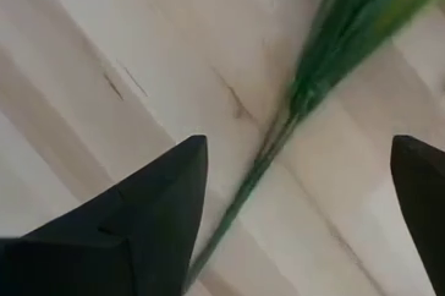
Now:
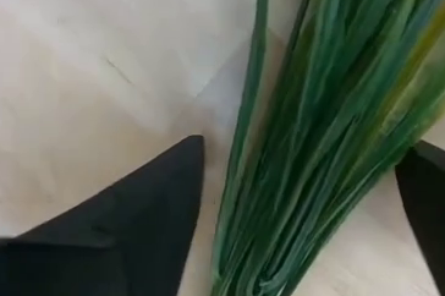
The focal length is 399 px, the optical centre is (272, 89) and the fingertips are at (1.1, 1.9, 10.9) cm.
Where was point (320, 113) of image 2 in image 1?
[358, 12]
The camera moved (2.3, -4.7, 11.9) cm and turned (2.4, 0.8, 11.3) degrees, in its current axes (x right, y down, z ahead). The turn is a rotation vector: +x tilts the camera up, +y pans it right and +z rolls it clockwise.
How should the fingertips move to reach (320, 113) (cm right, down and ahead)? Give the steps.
Same point in image 1: (358, 12)
Lens distortion: small
Without the rotation = (358, 12) rotated by (-2.4, -0.8, -11.3) degrees = (337, 15)
Parallax in y = 15 - 113 = -98 px
Pixels from centre = 15 - 89 = -74 px
Depth = (focal length · move down - pixels from centre · move ahead) / parallax = (399 · (-4.7) - (-74) · 11.9) / (-98) = (-1875.3 - (-880.6)) / (-98) = -994.7 / (-98) = 10.2 cm
Right of the camera = (x - centre x) · depth / focal length = (320 - 272) · 10.2 / 399 = 1.2 cm
Down from the camera = (y - centre y) · depth / focal length = (113 - 89) · 10.2 / 399 = 0.6 cm
Offset = (right, down, depth) - fingertips = (1.2, 0.6, 10.2) - (1.1, 1.9, 10.9) = (0.1, -1.3, -0.7) cm
If I closed now, would that point be between the fingertips? maybe
